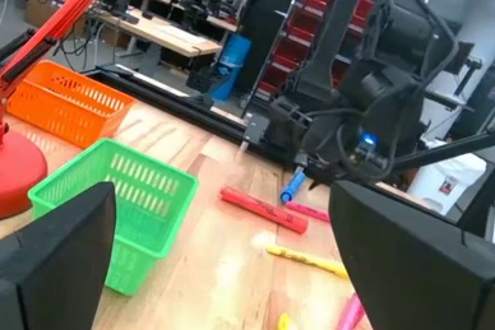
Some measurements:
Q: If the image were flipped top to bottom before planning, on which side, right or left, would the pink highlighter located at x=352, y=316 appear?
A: right
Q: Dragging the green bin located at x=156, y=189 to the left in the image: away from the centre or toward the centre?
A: away from the centre
